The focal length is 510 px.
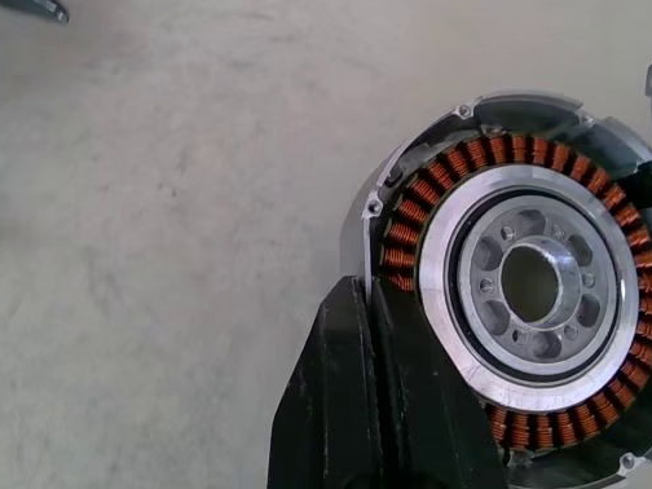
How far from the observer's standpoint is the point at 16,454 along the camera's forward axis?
15.4 cm

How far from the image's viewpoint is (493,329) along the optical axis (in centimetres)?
11.4

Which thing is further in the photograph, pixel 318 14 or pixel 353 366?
pixel 318 14

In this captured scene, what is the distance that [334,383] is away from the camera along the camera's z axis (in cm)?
7.0

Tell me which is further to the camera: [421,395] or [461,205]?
[461,205]

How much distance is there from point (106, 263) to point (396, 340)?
0.130 meters

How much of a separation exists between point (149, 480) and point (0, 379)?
59 millimetres

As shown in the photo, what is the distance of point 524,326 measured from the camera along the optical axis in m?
0.111

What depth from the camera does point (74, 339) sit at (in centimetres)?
16.5

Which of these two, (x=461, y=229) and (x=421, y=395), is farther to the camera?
(x=461, y=229)

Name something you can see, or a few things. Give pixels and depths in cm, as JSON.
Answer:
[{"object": "motor housing", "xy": [532, 286], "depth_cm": 11.6}]

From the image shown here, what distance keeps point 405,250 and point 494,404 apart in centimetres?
3.9

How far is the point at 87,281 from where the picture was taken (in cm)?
17.1

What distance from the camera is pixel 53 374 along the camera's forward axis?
6.35 inches

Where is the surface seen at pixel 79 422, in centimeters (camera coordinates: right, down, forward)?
(-7.6, 5.5, 15.6)

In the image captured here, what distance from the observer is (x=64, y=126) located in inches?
7.20

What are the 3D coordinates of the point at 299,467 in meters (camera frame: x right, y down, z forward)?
(-0.003, 0.027, 0.062)

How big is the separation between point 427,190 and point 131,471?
4.66 inches
